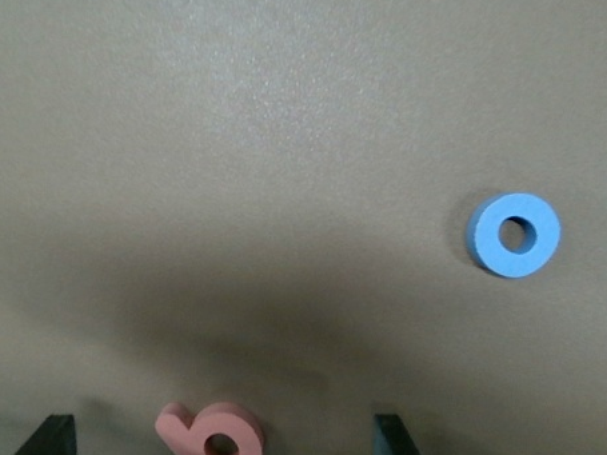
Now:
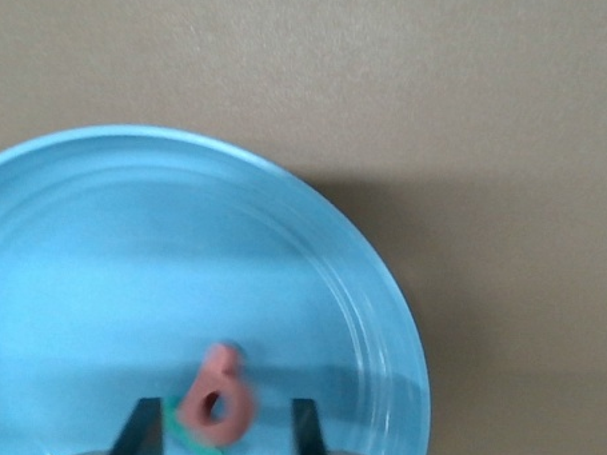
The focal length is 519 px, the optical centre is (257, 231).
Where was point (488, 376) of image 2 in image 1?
out of view
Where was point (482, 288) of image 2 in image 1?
out of view
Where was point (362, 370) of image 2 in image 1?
out of view
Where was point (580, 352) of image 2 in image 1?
out of view
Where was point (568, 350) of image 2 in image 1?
out of view
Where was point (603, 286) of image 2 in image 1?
out of view
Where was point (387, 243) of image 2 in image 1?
out of view
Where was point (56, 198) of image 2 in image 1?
out of view
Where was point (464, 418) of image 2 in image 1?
out of view
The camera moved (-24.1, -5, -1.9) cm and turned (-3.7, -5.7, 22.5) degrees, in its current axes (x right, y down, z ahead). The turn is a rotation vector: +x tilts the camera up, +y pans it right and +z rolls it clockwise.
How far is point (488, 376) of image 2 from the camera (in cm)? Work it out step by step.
Match in image 1: out of view, so can't triangulate
Estimated depth: about 19.3 cm
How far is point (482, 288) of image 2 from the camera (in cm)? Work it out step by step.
Match in image 1: out of view, so can't triangulate
Estimated depth: about 18.6 cm
